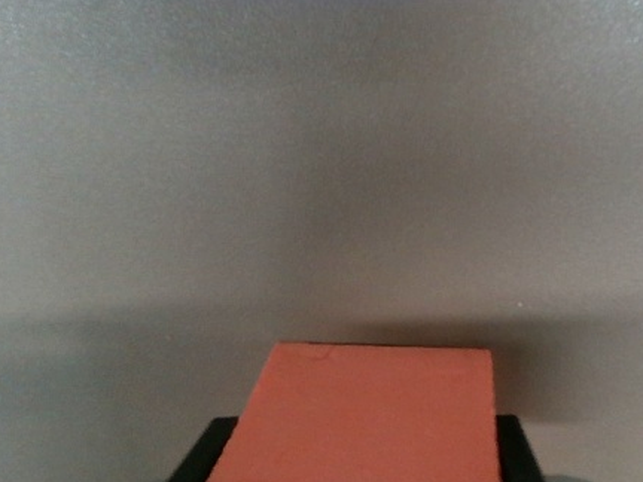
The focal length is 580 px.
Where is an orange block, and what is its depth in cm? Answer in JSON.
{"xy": [356, 472], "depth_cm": 11.8}
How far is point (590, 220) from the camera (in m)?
0.142
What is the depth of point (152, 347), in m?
0.172
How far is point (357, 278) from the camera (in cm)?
15.6
